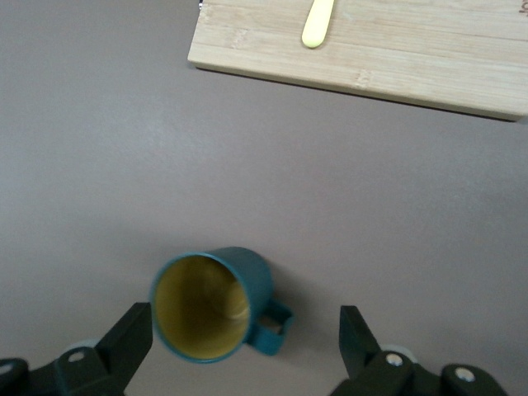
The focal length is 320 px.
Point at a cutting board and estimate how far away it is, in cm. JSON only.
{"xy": [454, 55], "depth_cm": 28.5}
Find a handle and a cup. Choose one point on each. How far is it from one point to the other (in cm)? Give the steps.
Handle: pixel (316, 26), depth ≈ 30.6 cm
Cup: pixel (211, 300), depth ≈ 32.3 cm
Offset across the image ≈ 28.8 cm
Depth offset = 32.3 − 30.6 = 1.7 cm
Total distance = √(offset across the image² + depth offset²) = √(28.8² + 1.7²) = 28.9 cm
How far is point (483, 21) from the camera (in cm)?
28.2
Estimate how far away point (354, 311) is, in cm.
14.1
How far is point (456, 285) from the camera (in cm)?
28.6
